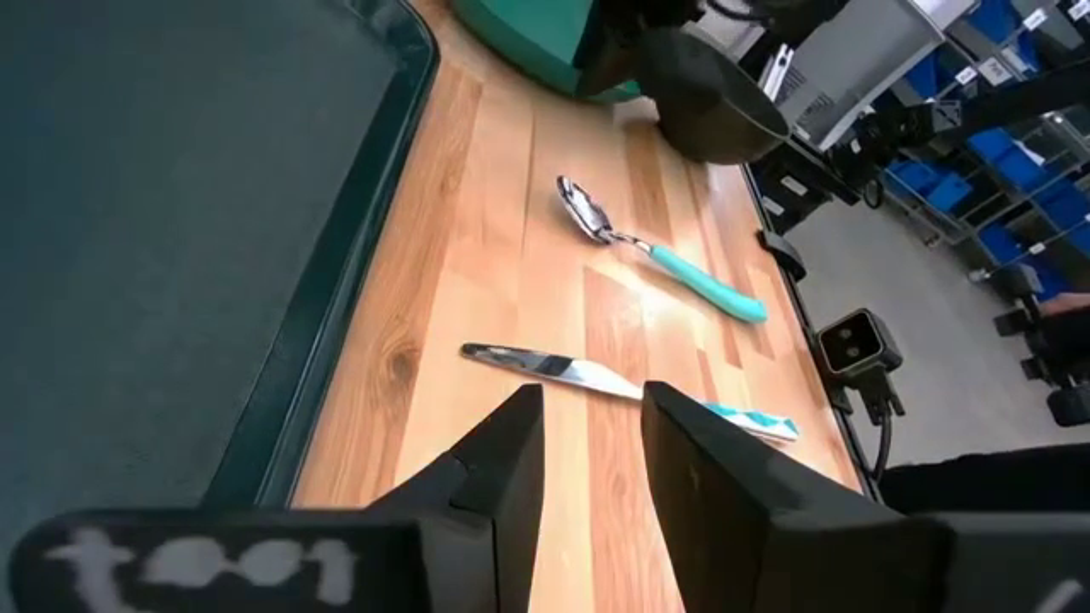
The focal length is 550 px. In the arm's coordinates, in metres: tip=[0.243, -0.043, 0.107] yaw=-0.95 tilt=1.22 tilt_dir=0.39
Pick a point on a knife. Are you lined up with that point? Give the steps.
Knife: pixel (581, 373)
Where the gripper would land if lowered vertically: (387, 588)
Offset right in the image ≈ 0.075 m
Offset up in the image ≈ 0.117 m
Image right, in the arm's axes = (cos(yaw), sin(yaw)) = (cos(-0.95), sin(-0.95)) = (0.582, -0.813)
Image up, in the arm's axes = (-sin(yaw), cos(yaw)) = (0.813, 0.582)
Move = offset right × image right + offset up × image up = 0.075 × (0.582, -0.813) + 0.117 × (0.813, 0.582) = (0.139, 0.007) m
New position = tip + move = (0.243, -0.043) + (0.139, 0.007) = (0.382, -0.036) m
Length of the move = √(0.139² + 0.007²) = 0.139 m
Lined up (within 0.02 m)? 0.139 ≥ 0.02, so no
